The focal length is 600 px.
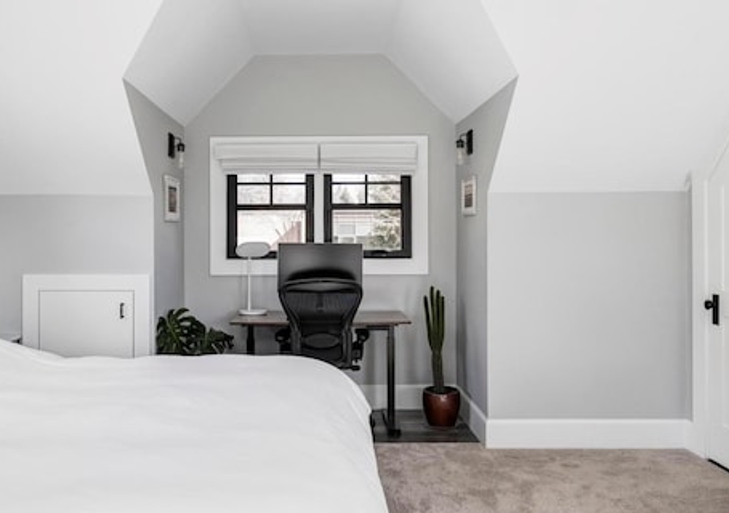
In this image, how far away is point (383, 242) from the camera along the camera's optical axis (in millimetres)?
4749

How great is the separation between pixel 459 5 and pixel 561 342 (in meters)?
2.09

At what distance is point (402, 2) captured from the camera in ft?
12.1

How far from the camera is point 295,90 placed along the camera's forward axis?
459 cm

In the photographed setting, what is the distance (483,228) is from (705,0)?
1634 mm

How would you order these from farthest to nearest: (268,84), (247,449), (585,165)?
(268,84) → (585,165) → (247,449)

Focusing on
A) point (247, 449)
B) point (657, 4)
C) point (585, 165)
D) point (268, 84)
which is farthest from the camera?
point (268, 84)

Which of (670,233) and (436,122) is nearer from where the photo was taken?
(670,233)

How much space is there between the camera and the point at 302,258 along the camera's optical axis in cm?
408

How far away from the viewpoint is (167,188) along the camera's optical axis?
394 centimetres

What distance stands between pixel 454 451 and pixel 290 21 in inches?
116

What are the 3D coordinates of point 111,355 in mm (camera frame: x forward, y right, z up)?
(3621, -1590, -619)

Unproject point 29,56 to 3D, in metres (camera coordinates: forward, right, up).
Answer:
(2.96, -1.72, 1.02)

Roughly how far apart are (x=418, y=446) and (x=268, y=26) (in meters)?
2.92

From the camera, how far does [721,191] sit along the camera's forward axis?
139 inches

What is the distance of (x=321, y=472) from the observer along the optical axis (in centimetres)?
133

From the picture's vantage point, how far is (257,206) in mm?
4670

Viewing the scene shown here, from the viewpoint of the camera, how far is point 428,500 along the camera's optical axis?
115 inches

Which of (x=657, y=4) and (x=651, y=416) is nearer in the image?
(x=657, y=4)

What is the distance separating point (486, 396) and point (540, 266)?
0.89 m

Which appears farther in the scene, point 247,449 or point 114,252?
point 114,252

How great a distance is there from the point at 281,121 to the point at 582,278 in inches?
95.3

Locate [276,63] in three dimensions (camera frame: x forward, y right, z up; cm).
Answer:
(459, -68, 148)
